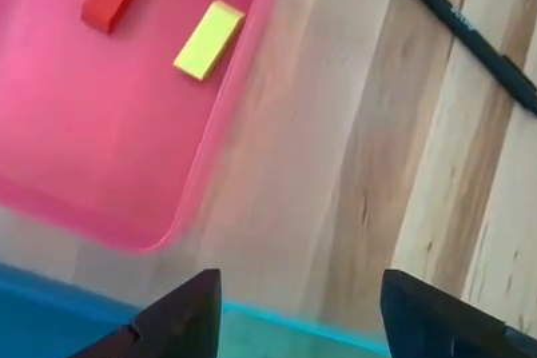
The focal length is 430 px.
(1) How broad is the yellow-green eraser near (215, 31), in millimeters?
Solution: 20 mm.
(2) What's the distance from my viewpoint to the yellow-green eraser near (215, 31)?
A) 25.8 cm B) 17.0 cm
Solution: A
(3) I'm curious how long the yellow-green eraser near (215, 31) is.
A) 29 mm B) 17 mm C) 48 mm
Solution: C
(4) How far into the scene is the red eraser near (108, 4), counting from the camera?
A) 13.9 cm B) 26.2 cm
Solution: B
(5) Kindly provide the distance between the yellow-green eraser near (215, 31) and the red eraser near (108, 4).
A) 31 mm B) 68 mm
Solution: B
